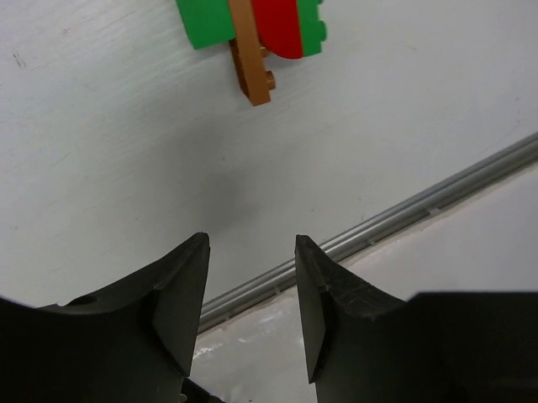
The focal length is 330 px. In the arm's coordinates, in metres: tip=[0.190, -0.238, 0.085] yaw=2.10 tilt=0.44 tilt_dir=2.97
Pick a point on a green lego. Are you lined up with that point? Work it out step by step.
Green lego: at (206, 18)
Where the gripper would land: (221, 171)
Offset right in the picture ~ -0.006 m
Offset up in the picture ~ 0.087 m
Picture right, in the arm's axes = (cos(yaw), sin(yaw)) = (cos(2.10), sin(2.10)) = (-0.505, 0.863)
Picture up, in the arm's axes = (-sin(yaw), cos(yaw)) = (-0.863, -0.505)
Move = offset right * picture right + offset up * picture up = -0.006 * (-0.505, 0.863) + 0.087 * (-0.863, -0.505) = (-0.072, -0.049) m
New position = tip + move = (0.190, -0.238) + (-0.072, -0.049) = (0.118, -0.287) m
Distance to move = sqrt((-0.072)**2 + (-0.049)**2) = 0.087 m
Lined up (within 0.02 m)? 0.087 >= 0.02, so no
